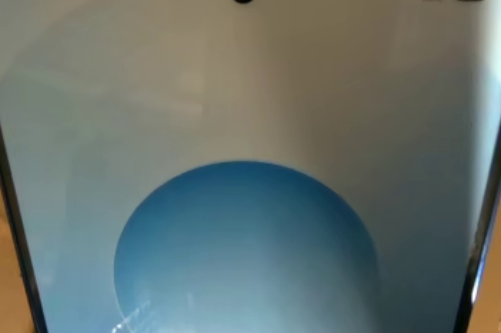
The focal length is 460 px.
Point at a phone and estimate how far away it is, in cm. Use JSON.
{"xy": [252, 120], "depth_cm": 6.6}
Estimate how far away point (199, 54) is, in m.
0.06
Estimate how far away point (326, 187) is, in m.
0.07
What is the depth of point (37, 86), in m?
0.07
